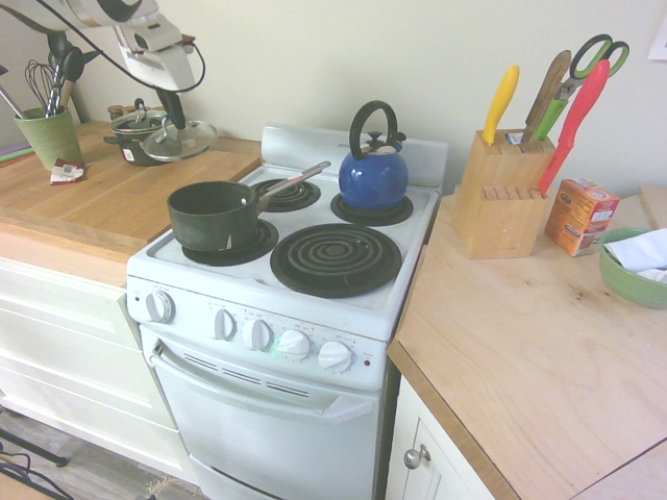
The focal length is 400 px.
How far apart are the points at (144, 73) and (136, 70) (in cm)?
3.5
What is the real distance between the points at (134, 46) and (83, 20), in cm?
10.2
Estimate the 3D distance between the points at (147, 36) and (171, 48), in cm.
4.0
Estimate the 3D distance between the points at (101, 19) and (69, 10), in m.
0.043
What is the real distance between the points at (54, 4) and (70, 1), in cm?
2.6
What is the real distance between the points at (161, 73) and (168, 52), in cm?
5.3
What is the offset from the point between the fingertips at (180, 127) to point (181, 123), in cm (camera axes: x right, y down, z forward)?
0.7, -0.5, -1.2
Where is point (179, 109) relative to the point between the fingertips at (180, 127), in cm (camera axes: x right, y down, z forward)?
1.0, -2.7, -3.3
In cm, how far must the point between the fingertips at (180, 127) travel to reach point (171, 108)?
5.4
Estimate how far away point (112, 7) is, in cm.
59.5
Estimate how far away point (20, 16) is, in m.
0.596
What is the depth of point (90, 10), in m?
0.594
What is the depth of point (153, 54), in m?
0.701
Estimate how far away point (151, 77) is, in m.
0.780
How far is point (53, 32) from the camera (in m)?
0.639
